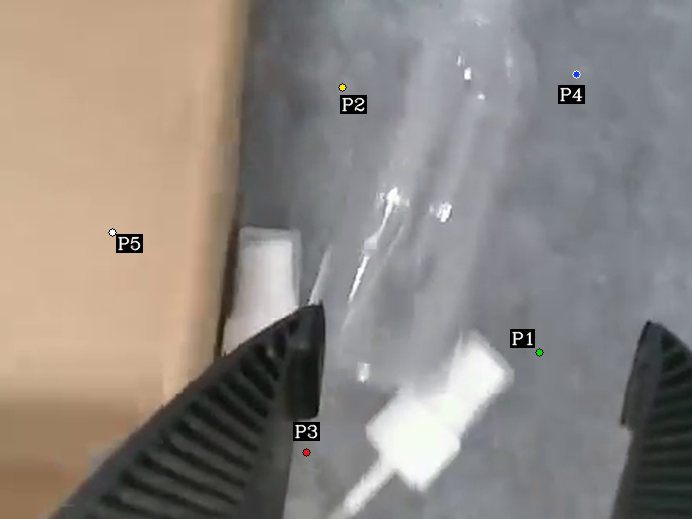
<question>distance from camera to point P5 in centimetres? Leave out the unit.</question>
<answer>21.3</answer>
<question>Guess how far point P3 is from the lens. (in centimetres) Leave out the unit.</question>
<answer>20.8</answer>
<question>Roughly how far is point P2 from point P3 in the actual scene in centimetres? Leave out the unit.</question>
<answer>10.6</answer>
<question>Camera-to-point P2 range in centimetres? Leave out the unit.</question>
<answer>20.4</answer>
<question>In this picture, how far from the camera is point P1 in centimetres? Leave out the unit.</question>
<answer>20.8</answer>
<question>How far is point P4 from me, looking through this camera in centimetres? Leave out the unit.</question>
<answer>20.8</answer>
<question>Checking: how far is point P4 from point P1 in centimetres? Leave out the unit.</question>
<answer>8.5</answer>
